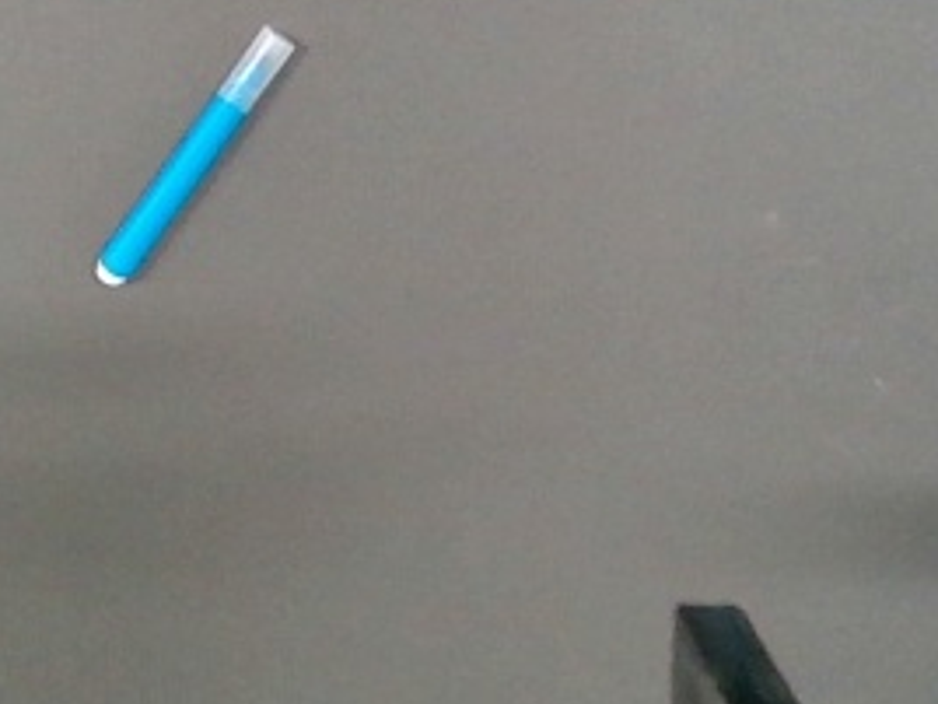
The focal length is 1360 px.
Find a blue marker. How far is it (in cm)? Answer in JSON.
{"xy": [239, 92], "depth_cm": 56.5}
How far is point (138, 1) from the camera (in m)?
0.572
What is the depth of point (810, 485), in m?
0.589
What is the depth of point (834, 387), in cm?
57.9
